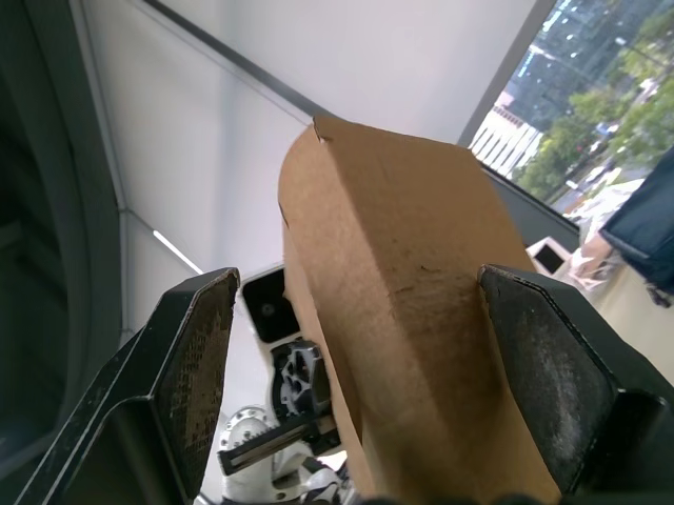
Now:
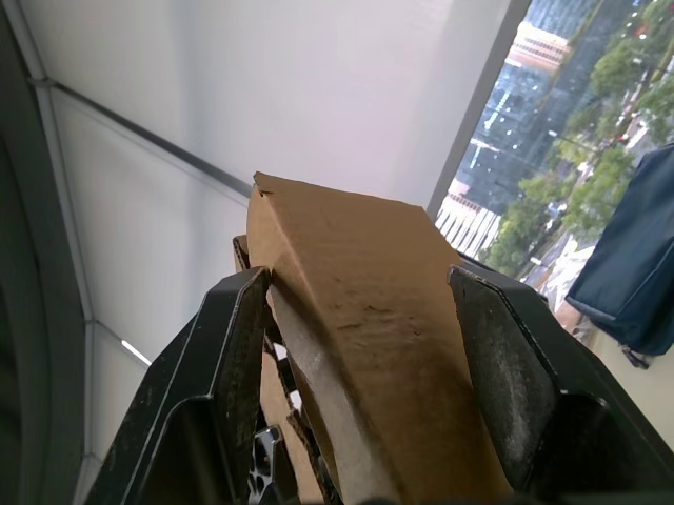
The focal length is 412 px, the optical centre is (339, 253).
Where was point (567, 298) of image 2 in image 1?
[601, 231]
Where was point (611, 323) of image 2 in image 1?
[642, 261]
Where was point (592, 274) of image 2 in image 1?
[633, 209]
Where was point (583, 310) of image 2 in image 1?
[616, 245]
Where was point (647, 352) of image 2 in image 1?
[671, 292]
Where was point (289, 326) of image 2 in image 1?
moved
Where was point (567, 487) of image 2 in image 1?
on the gripper
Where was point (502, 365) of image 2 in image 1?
on the gripper
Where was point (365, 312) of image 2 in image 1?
moved
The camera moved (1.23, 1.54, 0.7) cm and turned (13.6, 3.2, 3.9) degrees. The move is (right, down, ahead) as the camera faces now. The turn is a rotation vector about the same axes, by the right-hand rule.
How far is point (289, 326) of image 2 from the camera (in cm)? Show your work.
In image 1: it moved, so can't triangulate
Depth by eye ≈ 10.4 cm
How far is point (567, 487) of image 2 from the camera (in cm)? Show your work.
In image 1: it moves with the camera, so can't triangulate
Depth by eye ≈ 6.4 cm
